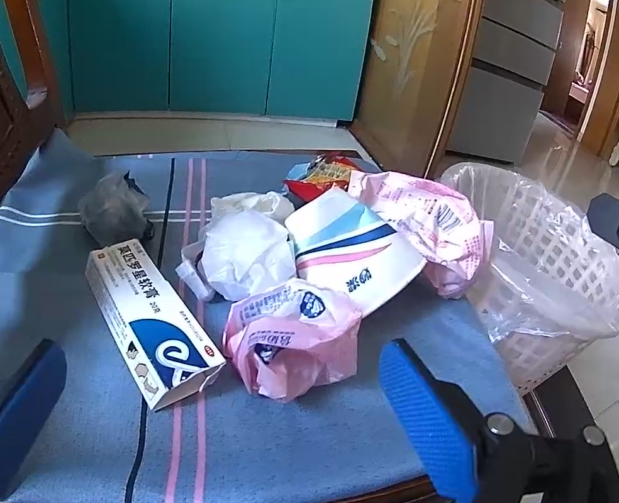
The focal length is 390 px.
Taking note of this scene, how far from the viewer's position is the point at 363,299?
0.259 meters

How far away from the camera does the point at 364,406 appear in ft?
0.767

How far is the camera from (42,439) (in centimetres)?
16.2

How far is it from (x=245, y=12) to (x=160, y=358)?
1.485 meters

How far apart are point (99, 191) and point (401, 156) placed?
1.279 metres

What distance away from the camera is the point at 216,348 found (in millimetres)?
247

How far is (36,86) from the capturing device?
0.315m

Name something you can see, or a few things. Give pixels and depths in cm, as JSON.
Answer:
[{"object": "blue striped cushion", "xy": [268, 447], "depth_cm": 20.0}, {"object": "long white ointment box", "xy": [151, 318], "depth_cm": 22.9}, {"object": "scrunched white plastic bag", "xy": [245, 255], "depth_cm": 24.2}, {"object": "crumpled pink plastic bag", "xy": [290, 339], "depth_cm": 19.3}, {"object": "dark grey crumpled wad", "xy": [114, 207], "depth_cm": 28.2}, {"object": "tipped-over white paper cup", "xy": [353, 248], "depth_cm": 26.5}]

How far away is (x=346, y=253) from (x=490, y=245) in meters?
0.127

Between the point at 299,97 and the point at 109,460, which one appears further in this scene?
the point at 299,97

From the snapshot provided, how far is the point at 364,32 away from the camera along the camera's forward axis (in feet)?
4.857

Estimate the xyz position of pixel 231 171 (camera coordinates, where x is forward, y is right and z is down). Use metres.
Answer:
(0.414, -0.085, -0.089)

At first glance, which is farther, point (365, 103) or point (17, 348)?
point (365, 103)

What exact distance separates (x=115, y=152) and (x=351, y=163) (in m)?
1.158

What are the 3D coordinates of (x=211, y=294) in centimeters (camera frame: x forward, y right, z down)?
(27.0, -7.0, 3.1)

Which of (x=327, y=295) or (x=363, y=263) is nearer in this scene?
(x=327, y=295)

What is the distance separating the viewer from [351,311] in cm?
21.3

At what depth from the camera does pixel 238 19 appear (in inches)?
51.56
